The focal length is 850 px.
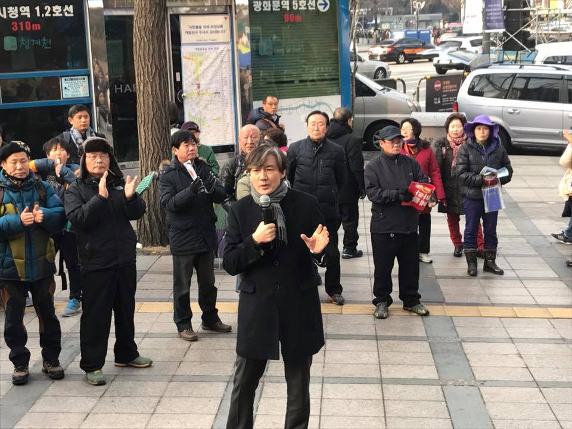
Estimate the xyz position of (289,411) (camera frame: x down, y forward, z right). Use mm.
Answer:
(1090, 4684, 21)

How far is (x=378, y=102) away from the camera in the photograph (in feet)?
57.2

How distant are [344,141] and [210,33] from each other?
409 cm

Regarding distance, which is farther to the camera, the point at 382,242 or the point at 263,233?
the point at 382,242

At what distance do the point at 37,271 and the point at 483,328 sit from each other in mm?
3787

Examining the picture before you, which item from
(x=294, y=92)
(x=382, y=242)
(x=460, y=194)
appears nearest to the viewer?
(x=382, y=242)

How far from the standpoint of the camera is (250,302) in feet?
15.0

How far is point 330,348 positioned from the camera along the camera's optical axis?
6875 millimetres

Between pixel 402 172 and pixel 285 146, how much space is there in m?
1.13

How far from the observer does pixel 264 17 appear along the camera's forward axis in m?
13.3

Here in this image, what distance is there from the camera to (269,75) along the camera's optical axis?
13492mm

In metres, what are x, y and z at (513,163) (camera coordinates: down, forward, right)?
(-0.97, 16.05, 4.31)

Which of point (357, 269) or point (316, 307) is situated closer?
point (316, 307)

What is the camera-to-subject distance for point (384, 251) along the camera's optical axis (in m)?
7.57

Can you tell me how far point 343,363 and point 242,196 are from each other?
157 centimetres

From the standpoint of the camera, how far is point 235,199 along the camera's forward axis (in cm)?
746

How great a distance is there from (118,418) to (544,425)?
2772 millimetres

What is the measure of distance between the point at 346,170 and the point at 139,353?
2721 millimetres

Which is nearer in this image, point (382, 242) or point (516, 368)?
point (516, 368)

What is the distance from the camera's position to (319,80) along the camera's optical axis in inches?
552

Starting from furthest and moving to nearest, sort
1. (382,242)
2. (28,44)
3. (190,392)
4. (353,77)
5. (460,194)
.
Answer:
(353,77), (28,44), (460,194), (382,242), (190,392)

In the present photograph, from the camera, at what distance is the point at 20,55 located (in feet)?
36.3

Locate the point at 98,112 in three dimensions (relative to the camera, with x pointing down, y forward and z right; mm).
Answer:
(-1376, 11461, -2546)
